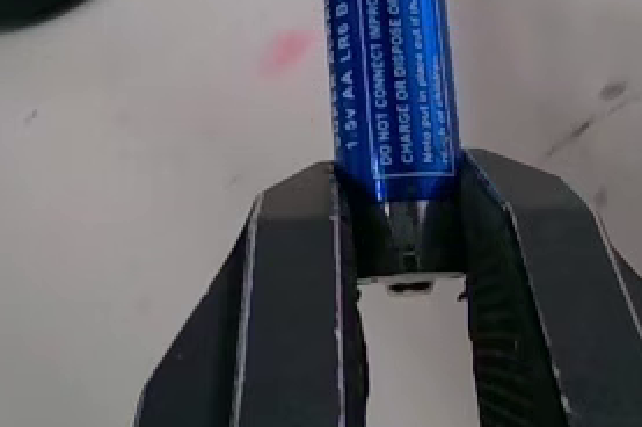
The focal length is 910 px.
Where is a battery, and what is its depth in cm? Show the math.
Pixel: (395, 119)
Edge pixels: (331, 71), (449, 62)
Span in pixels = √((449 − 331)² + (71 − 62)²) = 118 px
True span ≈ 1.3 cm
Depth = focal length × true span ÷ span in pixels = 910 × 1.3 ÷ 118 = 10.0 cm
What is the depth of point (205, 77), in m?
0.140
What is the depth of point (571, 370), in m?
0.063
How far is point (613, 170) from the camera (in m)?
0.129
